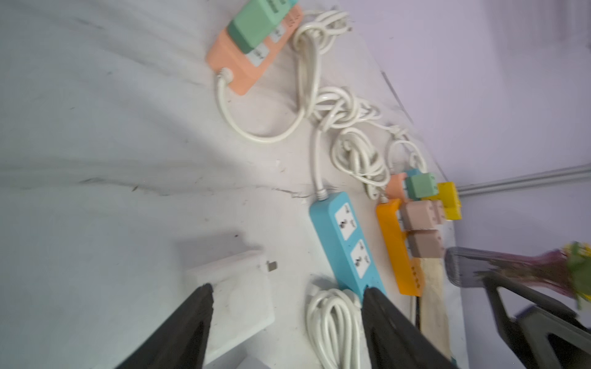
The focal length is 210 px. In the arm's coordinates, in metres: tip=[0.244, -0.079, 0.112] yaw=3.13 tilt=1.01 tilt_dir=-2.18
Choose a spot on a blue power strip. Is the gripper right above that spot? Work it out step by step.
Blue power strip: at (333, 217)
Where the gripper would land: (224, 283)
Offset right in the picture ≈ 0.127 m
Offset up in the picture ≈ 0.055 m
Picture right, in the arm's axes = (cos(yaw), sin(yaw)) = (cos(3.13), sin(3.13)) = (-1.000, 0.012)
Picture up, in the arm's axes = (-sin(yaw), cos(yaw)) = (-0.012, -1.000)
Move = offset right × picture right + offset up × picture up = 0.127 × (-1.000, 0.012) + 0.055 × (-0.012, -1.000) = (-0.128, -0.053) m
Target = tip + move = (0.244, -0.079) + (-0.128, -0.053) = (0.116, -0.132) m
Distance to move = √((-0.128)² + (-0.053)²) = 0.139 m
Lined up (within 0.02 m)? 0.139 ≥ 0.02, so no
